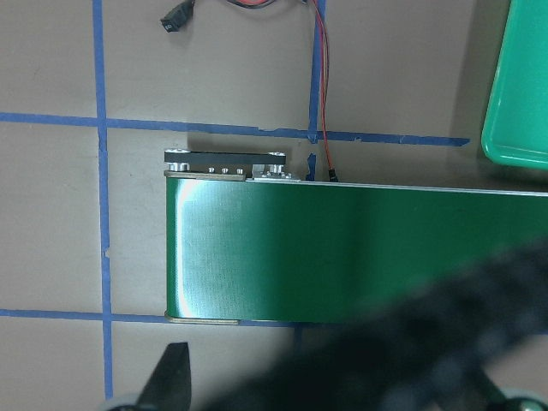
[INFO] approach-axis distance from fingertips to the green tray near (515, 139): 32 centimetres
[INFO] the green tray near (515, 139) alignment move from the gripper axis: 27 centimetres right and 10 centimetres up
